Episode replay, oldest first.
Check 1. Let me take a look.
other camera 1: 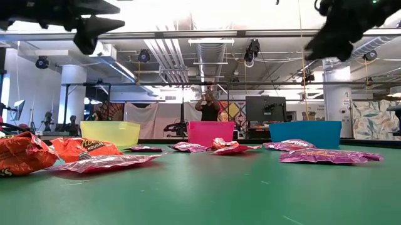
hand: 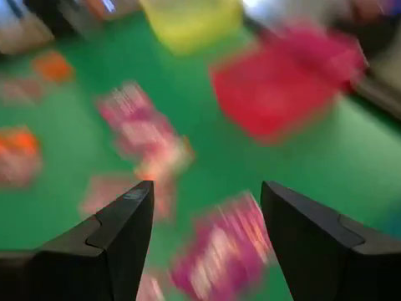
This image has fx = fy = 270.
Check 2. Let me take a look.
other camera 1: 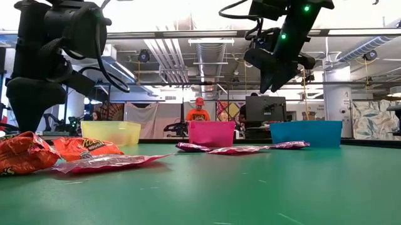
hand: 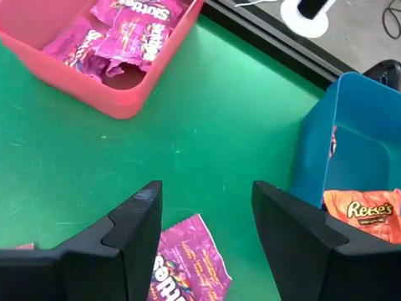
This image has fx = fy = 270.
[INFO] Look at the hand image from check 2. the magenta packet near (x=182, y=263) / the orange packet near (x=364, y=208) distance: 17.7 cm
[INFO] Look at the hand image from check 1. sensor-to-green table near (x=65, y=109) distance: 39.1 cm
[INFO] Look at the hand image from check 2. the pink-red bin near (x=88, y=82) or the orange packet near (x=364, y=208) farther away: the orange packet
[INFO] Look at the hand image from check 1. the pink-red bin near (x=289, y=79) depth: 36.1 cm
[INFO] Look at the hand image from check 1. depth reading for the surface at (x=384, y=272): 5.3 cm
